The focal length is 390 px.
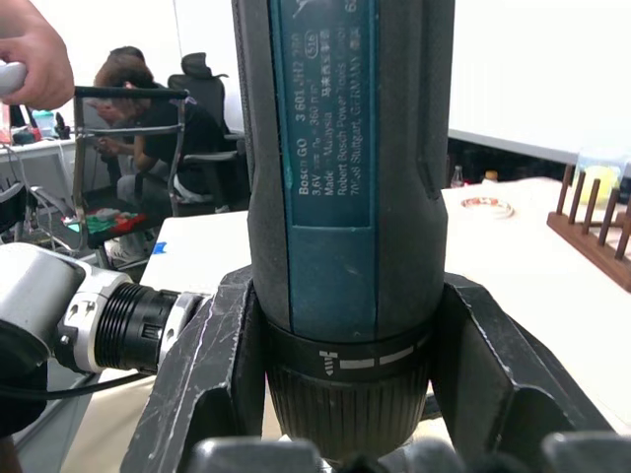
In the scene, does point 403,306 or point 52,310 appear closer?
point 403,306

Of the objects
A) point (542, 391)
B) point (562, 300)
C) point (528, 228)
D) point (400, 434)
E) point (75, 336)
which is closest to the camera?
point (542, 391)

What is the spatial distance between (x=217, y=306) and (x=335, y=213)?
1.10 inches

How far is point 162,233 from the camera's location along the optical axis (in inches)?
25.36

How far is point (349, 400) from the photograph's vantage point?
70 mm

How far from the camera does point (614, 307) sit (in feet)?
1.291

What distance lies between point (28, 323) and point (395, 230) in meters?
0.250

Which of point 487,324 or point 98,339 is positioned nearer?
point 487,324

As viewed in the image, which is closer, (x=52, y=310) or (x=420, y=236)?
(x=420, y=236)

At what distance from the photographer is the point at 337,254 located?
0.062 m

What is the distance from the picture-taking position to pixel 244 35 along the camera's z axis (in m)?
0.061

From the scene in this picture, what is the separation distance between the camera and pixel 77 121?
1.157 m

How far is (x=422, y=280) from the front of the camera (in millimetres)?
68

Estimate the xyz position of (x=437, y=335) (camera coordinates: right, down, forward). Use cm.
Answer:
(2.5, 2.1, 7.9)

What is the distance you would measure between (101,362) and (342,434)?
22.7 centimetres

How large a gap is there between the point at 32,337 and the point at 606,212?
0.598 meters

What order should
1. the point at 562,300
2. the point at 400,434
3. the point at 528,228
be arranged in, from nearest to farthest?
1. the point at 400,434
2. the point at 562,300
3. the point at 528,228

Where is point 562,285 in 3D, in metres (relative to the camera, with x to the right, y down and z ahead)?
(0.281, 0.059, 0.439)

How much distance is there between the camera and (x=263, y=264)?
2.72 inches

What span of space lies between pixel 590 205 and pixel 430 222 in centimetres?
55.9

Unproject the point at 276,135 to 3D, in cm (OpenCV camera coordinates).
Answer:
(-0.6, -1.5, 6.0)

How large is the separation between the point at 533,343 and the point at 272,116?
0.055m

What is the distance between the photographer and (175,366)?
0.198 feet
